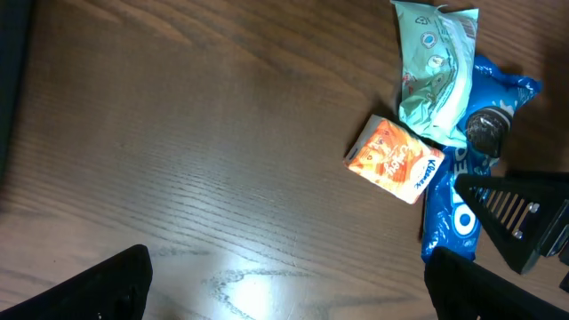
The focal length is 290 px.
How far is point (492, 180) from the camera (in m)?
0.216
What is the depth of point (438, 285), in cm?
8.8
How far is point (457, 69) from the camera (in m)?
0.220
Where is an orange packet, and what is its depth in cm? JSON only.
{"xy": [389, 156], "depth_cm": 24.7}
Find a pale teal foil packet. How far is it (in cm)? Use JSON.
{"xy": [437, 32], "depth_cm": 22.8}
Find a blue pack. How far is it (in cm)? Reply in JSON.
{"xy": [500, 92], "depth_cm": 24.1}
